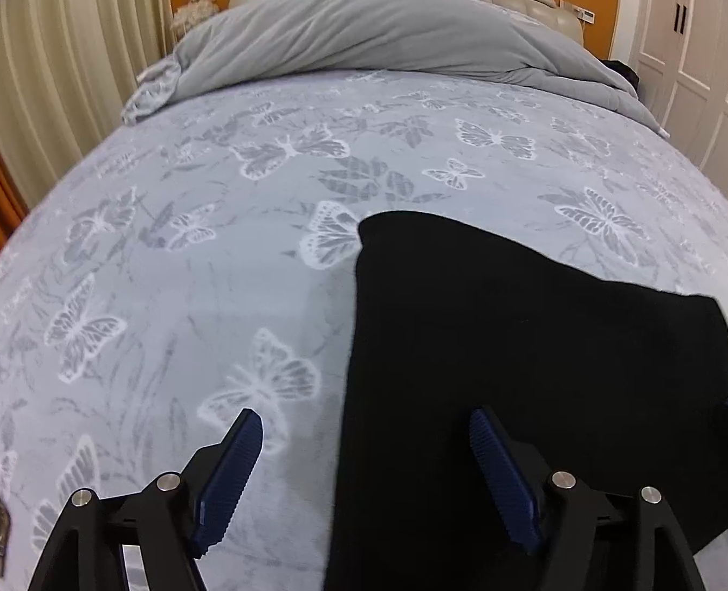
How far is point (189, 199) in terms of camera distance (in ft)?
1.066

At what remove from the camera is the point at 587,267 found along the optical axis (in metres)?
0.249

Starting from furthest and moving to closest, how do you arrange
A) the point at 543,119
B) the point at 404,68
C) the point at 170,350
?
the point at 404,68, the point at 543,119, the point at 170,350

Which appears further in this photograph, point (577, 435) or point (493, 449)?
point (577, 435)

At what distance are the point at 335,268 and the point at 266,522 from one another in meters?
0.176

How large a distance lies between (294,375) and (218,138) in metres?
0.428

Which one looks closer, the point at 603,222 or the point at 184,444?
the point at 184,444

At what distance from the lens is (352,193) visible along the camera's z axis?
315mm

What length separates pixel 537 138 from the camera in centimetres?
44.8

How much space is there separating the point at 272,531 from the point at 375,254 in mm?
158

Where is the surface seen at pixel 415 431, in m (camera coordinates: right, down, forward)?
(0.021, 0.054, 0.126)

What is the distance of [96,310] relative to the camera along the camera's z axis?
225 millimetres

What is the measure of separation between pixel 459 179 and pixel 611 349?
24.8cm

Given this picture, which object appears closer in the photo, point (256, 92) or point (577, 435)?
point (577, 435)

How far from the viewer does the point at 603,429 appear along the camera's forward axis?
11.8 cm

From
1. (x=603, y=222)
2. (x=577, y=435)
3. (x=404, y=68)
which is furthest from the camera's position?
(x=404, y=68)

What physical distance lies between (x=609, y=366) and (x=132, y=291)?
1.121 ft

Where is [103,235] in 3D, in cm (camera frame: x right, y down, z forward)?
(-30.0, -7.9, 29.7)

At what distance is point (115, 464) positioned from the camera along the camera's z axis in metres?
0.145

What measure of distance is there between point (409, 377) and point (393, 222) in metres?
0.097

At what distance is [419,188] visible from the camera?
1.051ft

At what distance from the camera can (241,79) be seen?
686 millimetres

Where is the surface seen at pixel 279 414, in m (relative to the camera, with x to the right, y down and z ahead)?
(-0.048, 0.065, 0.174)
